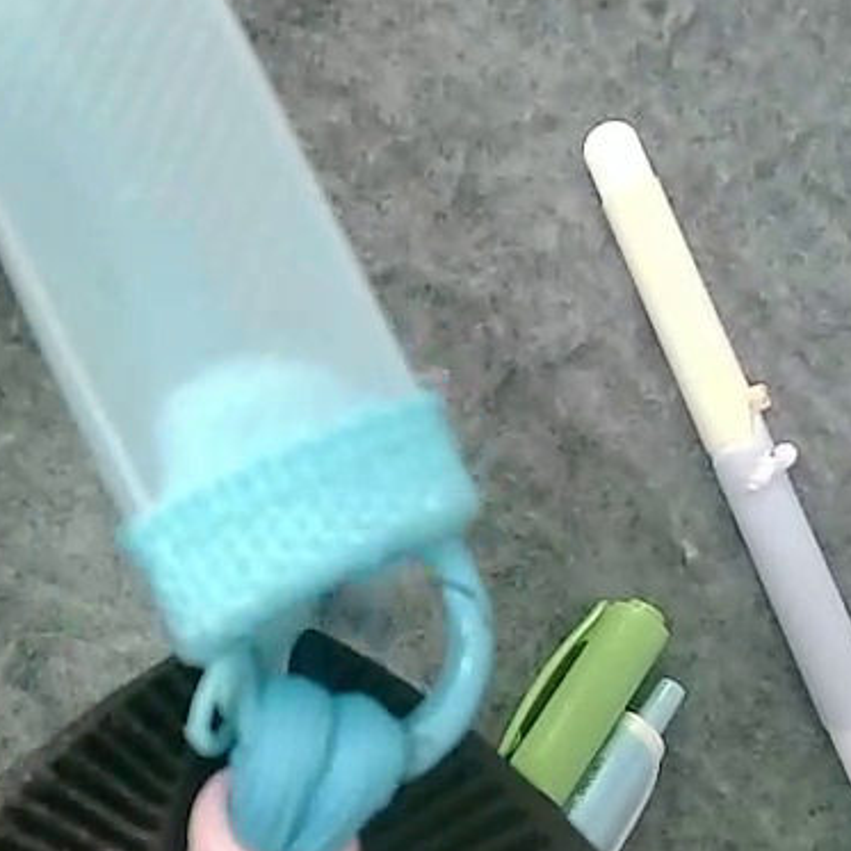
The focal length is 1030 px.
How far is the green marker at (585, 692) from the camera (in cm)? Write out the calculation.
True size ≈ 1.6 cm
Edge pixels: (543, 665), (618, 713)
Apparent size = √((618 − 543)² + (713 − 665)²) = 89 px
Distance = focal length × true size / apparent size = 1030 × 1.6 / 89 = 18.5 cm
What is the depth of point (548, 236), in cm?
21.4
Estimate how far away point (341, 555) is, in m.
0.094
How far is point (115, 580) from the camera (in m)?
0.187
